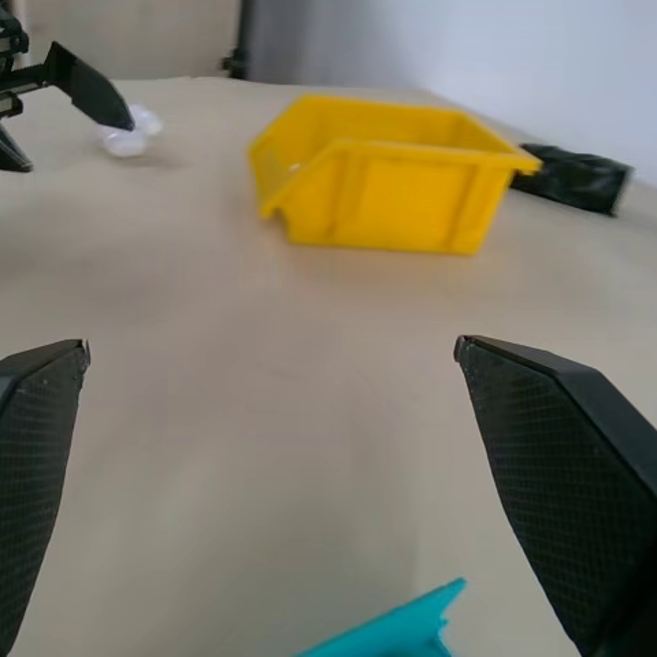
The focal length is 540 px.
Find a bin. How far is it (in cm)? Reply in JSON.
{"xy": [363, 174], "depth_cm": 33.8}
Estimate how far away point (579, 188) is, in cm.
52.9
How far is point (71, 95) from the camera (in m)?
0.35
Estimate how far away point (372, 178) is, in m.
0.34
